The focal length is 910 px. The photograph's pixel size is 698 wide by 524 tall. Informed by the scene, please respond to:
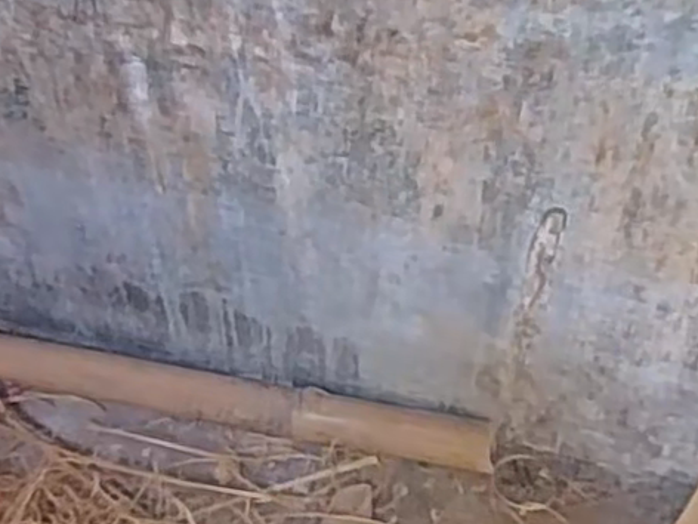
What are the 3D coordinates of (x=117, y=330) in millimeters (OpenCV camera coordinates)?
(-329, 98, 1284)

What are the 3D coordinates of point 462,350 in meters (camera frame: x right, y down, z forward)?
(0.134, 0.104, 1.093)

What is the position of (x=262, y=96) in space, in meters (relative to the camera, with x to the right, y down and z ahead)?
(-0.085, -0.163, 0.894)

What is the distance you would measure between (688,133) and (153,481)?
2.455 ft

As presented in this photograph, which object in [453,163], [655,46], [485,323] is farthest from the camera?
[485,323]

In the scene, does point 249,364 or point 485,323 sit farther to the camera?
point 249,364

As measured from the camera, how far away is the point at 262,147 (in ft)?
3.097

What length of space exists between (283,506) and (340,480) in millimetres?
84

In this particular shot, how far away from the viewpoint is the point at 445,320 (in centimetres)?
107.1

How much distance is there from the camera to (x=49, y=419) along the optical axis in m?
1.248

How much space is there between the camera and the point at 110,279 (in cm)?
119.8

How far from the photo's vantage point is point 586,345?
1024 mm

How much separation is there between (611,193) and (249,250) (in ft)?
1.384

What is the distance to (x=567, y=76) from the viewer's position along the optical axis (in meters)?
0.782

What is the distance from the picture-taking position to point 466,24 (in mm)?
774

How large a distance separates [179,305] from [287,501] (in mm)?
289

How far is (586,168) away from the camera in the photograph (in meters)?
0.847

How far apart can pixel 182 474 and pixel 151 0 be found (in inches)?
23.92

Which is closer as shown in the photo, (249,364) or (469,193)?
(469,193)

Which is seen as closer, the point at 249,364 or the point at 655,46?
the point at 655,46

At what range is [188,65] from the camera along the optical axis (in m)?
0.892

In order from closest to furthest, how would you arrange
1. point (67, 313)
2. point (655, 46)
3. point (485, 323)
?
point (655, 46), point (485, 323), point (67, 313)

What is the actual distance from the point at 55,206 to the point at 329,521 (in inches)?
20.15
